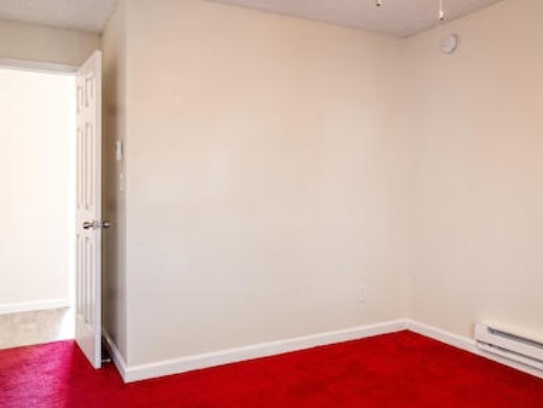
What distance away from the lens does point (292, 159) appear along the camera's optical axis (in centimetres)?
351

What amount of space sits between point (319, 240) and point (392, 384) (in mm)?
1150

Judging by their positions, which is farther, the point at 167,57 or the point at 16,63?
the point at 16,63

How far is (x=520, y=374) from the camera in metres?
2.96

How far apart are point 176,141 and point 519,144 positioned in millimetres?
2205

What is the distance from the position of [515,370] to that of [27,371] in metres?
3.13

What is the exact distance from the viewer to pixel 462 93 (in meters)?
3.42

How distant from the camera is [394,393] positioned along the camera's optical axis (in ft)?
9.10

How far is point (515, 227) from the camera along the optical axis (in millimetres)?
3079

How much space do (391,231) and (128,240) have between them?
2.03 m

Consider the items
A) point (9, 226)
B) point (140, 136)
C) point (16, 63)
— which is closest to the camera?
point (140, 136)

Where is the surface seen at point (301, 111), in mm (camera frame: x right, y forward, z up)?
(224, 3529, 671)

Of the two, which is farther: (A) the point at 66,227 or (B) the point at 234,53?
(A) the point at 66,227

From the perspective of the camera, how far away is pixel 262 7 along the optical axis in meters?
3.31

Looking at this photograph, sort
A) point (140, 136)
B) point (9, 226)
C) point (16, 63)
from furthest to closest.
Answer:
1. point (9, 226)
2. point (16, 63)
3. point (140, 136)

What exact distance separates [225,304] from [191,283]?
0.29 m

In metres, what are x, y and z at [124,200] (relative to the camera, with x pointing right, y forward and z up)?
(-0.90, 3.07, 0.02)

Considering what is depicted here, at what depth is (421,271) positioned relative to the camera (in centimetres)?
383

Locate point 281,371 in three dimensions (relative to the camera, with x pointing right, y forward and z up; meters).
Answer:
(0.07, 3.13, -1.07)

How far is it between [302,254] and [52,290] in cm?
294

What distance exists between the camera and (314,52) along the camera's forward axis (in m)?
3.56

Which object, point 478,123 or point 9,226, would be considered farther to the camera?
point 9,226

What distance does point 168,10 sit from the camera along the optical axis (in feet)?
10.2
